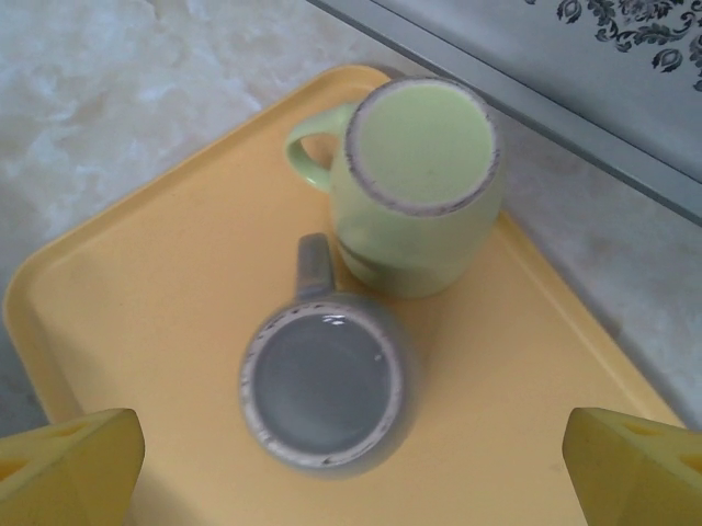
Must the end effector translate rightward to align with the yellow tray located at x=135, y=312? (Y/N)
N
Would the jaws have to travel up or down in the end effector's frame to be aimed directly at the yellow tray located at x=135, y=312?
Down
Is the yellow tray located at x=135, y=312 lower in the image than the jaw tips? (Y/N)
N
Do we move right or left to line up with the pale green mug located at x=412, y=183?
Right
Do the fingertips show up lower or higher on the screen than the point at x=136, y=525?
Higher
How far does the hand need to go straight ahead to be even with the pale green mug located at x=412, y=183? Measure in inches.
~3.2 in
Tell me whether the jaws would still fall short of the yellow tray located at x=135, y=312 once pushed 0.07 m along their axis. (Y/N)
Y
